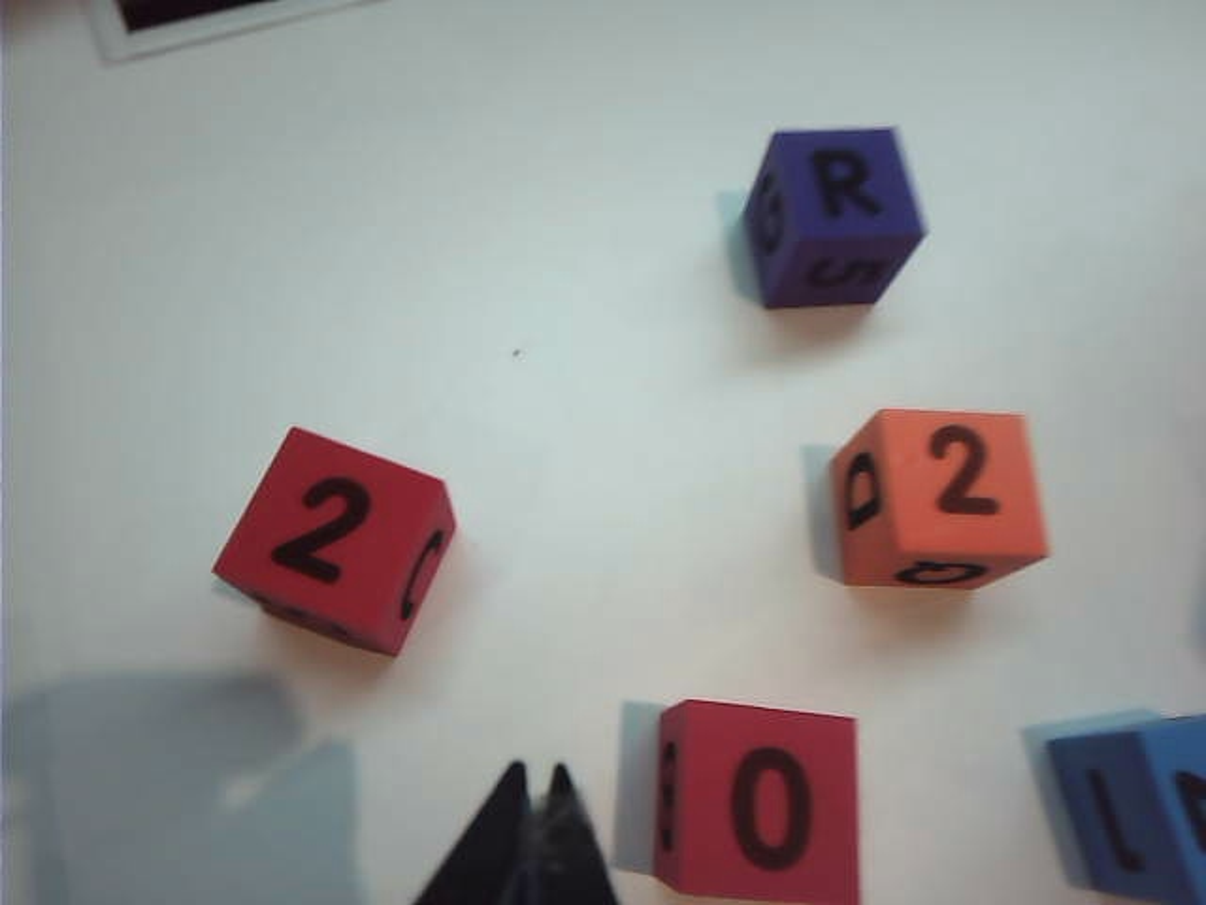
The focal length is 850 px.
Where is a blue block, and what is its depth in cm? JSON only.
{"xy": [1133, 783], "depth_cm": 26.2}
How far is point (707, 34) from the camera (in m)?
0.414
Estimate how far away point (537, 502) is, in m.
0.317
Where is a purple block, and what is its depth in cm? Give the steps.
Location: (835, 227)
Edges: (747, 222), (918, 212)
Size in pixels = √((918 - 747)² + (222 - 212)²) = 171 px
True size ≈ 7.0 cm
Depth = focal length · true size / size in pixels = 850 · 7.0 / 171 = 34.8 cm
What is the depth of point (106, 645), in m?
0.284
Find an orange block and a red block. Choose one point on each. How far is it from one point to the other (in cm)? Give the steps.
Orange block: at (935, 489), depth ≈ 28.0 cm
Red block: at (336, 545), depth ≈ 25.3 cm
Offset in the image plane ≈ 18.8 cm
Depth offset = 28.0 - 25.3 = 2.7 cm
Straight-line distance = √(offset in the image plane² + depth offset²) = √(18.8² + 2.7²) = 19.0 cm
